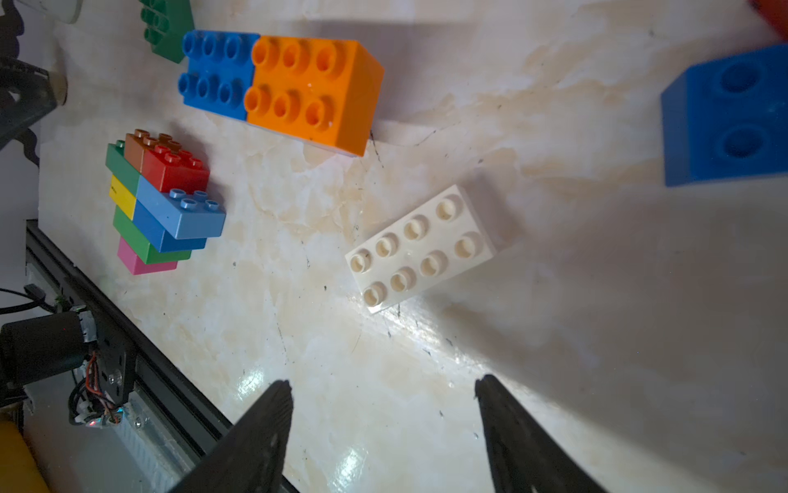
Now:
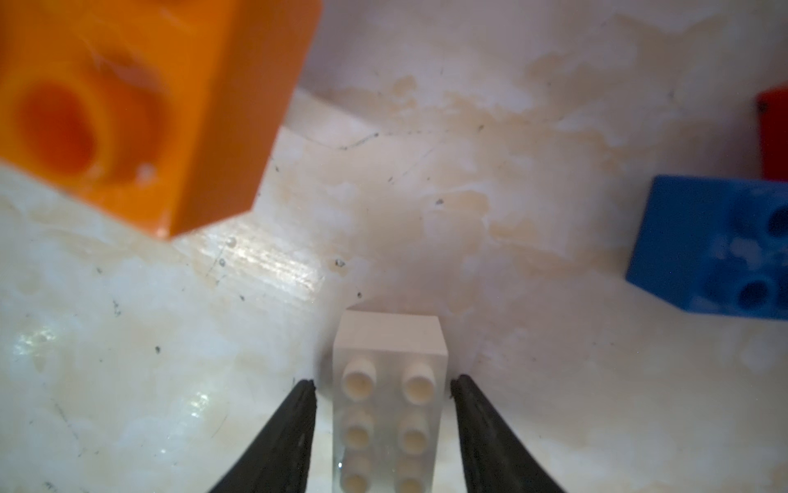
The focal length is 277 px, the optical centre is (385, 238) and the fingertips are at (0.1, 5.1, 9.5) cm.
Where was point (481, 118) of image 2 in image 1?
[499, 101]
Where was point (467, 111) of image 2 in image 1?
[488, 100]
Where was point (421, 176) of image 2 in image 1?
[465, 148]
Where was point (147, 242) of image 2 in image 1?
[323, 221]
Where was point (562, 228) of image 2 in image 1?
[584, 156]
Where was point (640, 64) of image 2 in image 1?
[614, 25]
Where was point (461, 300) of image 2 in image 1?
[511, 229]
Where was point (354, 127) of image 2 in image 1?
[421, 131]
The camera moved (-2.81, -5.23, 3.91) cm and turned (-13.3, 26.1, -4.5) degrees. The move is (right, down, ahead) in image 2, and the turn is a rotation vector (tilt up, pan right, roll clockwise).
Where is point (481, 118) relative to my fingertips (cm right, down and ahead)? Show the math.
Same point in image 1: (499, 101)
Lens distortion: small
Corrected for the turn = (499, 101) rotated by (13.3, -26.1, 4.5) degrees = (386, 32)
Parallax in x = 386 − 481 = -95 px
Pixels from centre = 386 − 385 = 1 px
Depth = (focal length × move right − pixels from centre × move ahead) ÷ parallax = (277 × (-2.81) − 1 × 3.91) ÷ (-95) = (-778.37 − 3.91) ÷ (-95) = -782.28 ÷ (-95) = 8.2 cm
Right of the camera ≈ 2.9 cm
Down from the camera ≈ -3.3 cm
From the fingertips = (right, down, depth) − fingertips = (2.9, -3.3, 8.2) − (0.1, 5.1, 9.5) = (2.8, -8.4, -1.3) cm
Is that point where the fingertips would close? no
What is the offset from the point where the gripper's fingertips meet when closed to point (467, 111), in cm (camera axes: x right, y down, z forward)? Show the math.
Same point in image 1: (488, 100)
Lens distortion: small
Corrected for the turn = (488, 100) rotated by (13.3, -26.1, 4.5) degrees = (376, 27)
Parallax in x = 376 − 467 = -91 px
Pixels from centre = 376 − 385 = -9 px
Depth = (focal length × move right − pixels from centre × move ahead) ÷ parallax = (277 × (-2.81) − (-9) × 3.91) ÷ (-91) = (-778.37 − (-35.19)) ÷ (-91) = -743.18 ÷ (-91) = 8.2 cm
Right of the camera ≈ 2.4 cm
Down from the camera ≈ -3.5 cm
From the fingertips = (right, down, depth) − fingertips = (2.4, -3.5, 8.2) − (0.1, 5.1, 9.5) = (2.3, -8.6, -1.3) cm
Is that point where the fingertips would close? no
